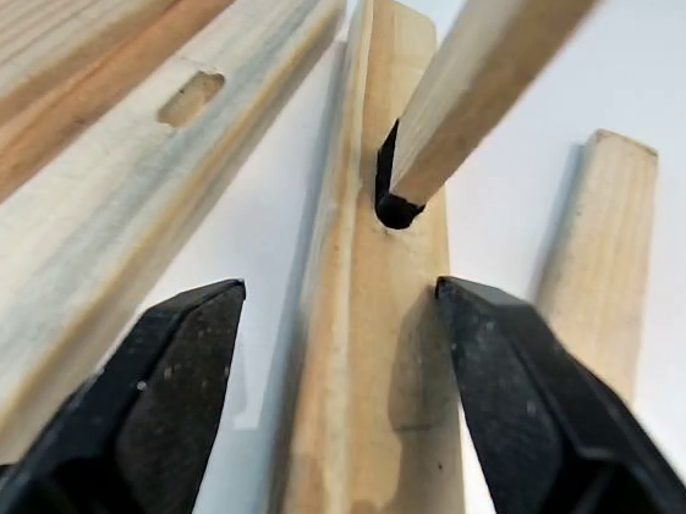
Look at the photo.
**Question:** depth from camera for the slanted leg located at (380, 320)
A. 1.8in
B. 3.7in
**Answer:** B

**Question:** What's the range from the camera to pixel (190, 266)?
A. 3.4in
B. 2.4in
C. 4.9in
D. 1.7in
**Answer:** C

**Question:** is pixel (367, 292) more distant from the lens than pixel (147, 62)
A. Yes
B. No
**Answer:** B

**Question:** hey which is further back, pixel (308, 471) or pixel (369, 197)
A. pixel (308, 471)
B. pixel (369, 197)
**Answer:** B

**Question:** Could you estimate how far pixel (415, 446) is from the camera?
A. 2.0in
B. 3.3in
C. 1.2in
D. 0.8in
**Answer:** B

